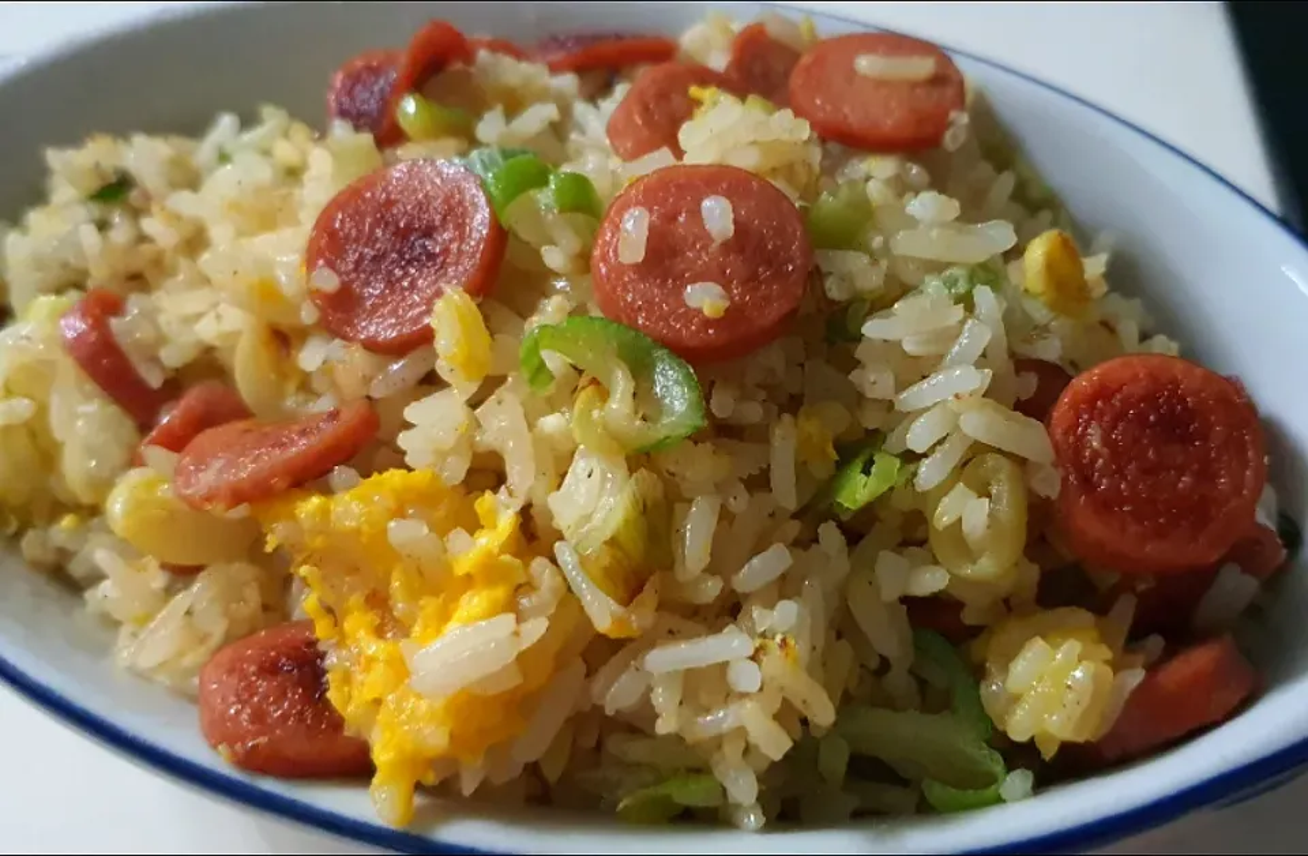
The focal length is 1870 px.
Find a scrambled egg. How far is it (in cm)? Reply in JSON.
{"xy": [413, 618], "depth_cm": 17.3}
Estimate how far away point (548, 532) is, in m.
0.177
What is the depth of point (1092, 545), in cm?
17.9
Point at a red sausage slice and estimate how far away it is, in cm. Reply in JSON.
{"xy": [696, 258], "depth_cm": 18.0}
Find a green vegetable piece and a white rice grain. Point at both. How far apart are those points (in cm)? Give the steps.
Green vegetable piece: pixel (638, 360), depth ≈ 17.5 cm
White rice grain: pixel (699, 652), depth ≈ 17.1 cm
Offset across the image ≈ 2.7 cm
Depth offset = 17.5 - 17.1 = 0.4 cm
Total distance = √(offset across the image² + depth offset²) = √(2.7² + 0.4²) = 2.7 cm
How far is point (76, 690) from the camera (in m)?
0.173
